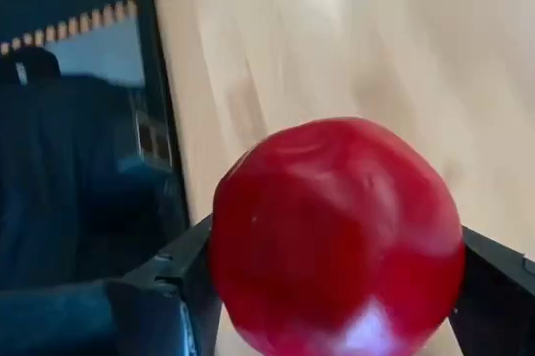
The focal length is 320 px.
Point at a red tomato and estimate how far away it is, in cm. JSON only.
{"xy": [337, 252], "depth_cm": 6.5}
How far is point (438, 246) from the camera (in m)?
0.071
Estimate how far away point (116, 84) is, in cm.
39.2
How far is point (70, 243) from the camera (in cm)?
39.7
